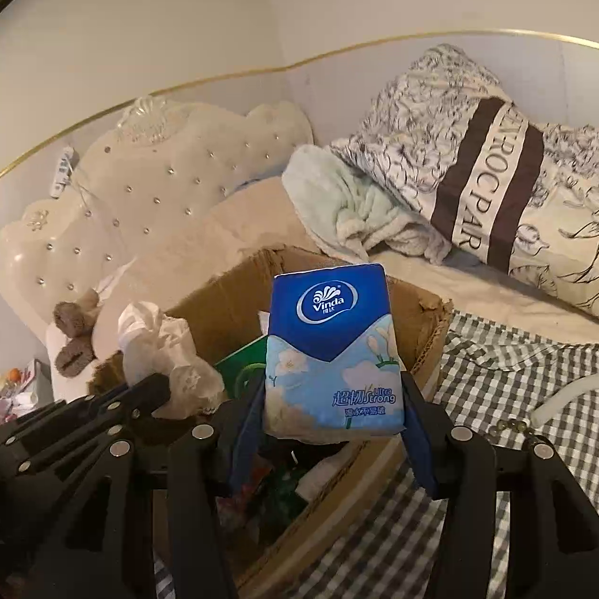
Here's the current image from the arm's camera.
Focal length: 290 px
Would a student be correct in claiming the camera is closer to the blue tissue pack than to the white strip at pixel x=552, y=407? yes
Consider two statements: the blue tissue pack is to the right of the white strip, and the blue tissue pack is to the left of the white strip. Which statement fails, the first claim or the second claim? the first claim
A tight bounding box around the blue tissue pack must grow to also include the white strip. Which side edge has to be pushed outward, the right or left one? right
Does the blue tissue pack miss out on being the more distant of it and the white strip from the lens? yes
